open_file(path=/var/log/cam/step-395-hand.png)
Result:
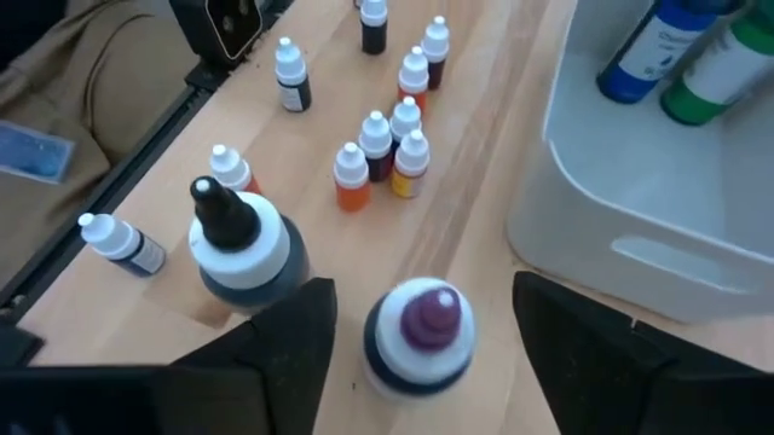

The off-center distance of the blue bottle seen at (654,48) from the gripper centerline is 145mm right.
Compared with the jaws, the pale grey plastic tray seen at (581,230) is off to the right.
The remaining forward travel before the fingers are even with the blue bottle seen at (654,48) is 155mm.
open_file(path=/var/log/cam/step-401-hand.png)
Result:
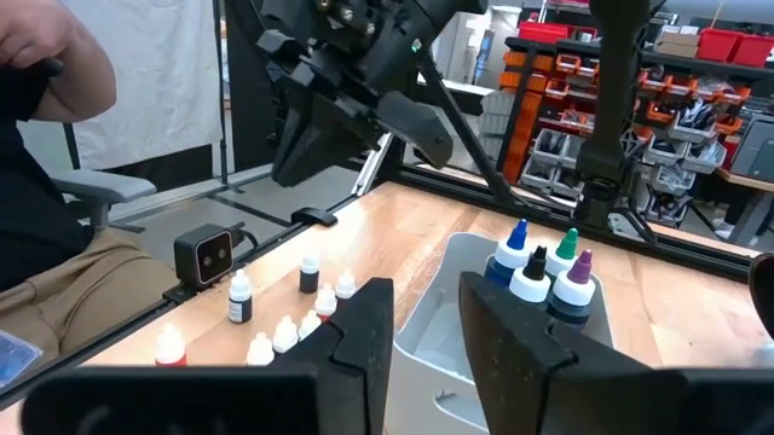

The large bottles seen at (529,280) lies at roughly 287mm from the camera.
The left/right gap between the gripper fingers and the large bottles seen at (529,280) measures 92mm right.
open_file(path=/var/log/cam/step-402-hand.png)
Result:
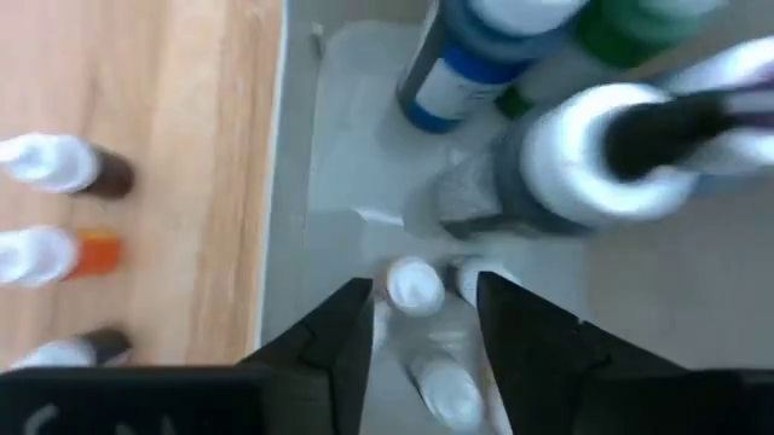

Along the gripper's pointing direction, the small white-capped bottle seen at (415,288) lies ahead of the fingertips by 17mm.
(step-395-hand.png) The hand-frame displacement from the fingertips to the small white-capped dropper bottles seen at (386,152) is 12mm left, 14mm up and 115mm forward.
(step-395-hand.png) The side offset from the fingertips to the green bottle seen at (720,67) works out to 183mm right.
